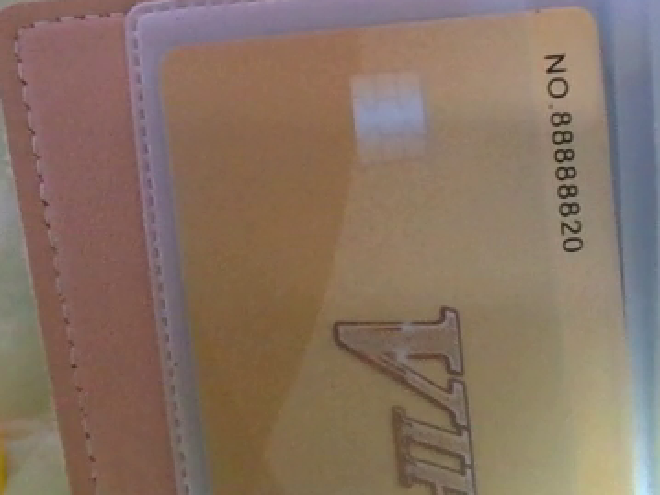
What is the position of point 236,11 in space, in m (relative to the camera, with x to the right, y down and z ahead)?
(-0.011, -0.029, 0.086)

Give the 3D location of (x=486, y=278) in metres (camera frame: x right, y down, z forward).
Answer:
(0.019, 0.004, 0.090)

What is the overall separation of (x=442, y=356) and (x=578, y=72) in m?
0.039

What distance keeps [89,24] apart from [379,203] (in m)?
0.041

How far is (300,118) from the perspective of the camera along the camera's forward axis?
0.086m

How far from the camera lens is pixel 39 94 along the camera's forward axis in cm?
8.7

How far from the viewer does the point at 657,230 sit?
3.63 inches

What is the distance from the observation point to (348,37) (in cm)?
8.6

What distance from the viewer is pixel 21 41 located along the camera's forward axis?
8.7cm

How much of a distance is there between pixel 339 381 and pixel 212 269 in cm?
2.1

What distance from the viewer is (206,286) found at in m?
0.089

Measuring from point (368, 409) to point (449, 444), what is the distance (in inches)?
0.44

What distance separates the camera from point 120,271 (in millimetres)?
90

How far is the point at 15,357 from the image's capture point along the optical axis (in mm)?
99

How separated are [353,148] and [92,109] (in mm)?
32

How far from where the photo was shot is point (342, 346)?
0.091 m

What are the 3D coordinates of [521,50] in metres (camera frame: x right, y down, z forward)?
(0.024, -0.024, 0.086)
